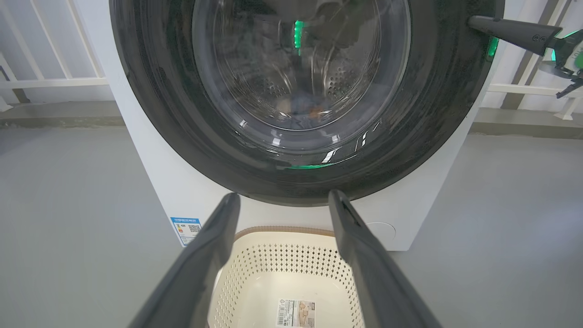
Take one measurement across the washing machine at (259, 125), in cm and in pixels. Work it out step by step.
True size ≈ 56.4 cm
Edge pixels: (126, 125), (470, 125)
Size in pixels = 470 - 126 = 344 px
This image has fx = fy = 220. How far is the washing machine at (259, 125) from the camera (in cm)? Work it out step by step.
Depth = focal length × true size / size in pixels = 220 × 56.4 / 344 = 36.1 cm
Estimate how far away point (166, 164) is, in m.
0.417
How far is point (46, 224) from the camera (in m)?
0.622
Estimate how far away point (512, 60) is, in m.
0.955
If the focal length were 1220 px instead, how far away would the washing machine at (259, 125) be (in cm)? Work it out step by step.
Depth = focal length × true size / size in pixels = 1220 × 56.4 / 344 = 200.0 cm
